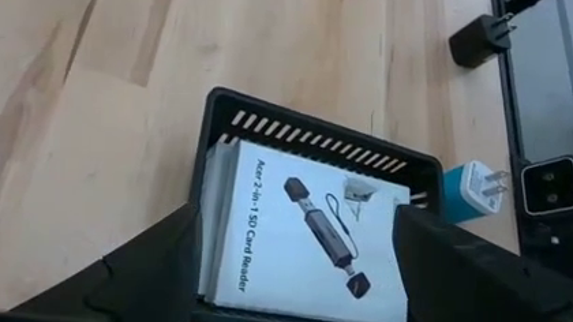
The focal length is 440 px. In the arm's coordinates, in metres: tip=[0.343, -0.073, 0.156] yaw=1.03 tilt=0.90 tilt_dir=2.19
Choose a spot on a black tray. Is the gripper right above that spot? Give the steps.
Black tray: pixel (239, 116)
Spot straight below the gripper: (155, 295)
Error right in the image ≈ 0.026 m
Error up in the image ≈ 0.088 m
Image right, in the arm's axes = (cos(yaw), sin(yaw)) = (cos(1.03), sin(1.03)) = (0.515, 0.857)
Image up, in the arm's axes = (-sin(yaw), cos(yaw)) = (-0.857, 0.515)
Move = error right · image right + error up · image up = 0.026 · (0.515, 0.857) + 0.088 · (-0.857, 0.515) = (-0.062, 0.068) m
Goal = tip + move = (0.343, -0.073) + (-0.062, 0.068) = (0.281, -0.005) m
Distance to move = √((-0.062)² + 0.068²) = 0.092 m
Lined up (within 0.02 m)? 0.092 ≥ 0.02, so no
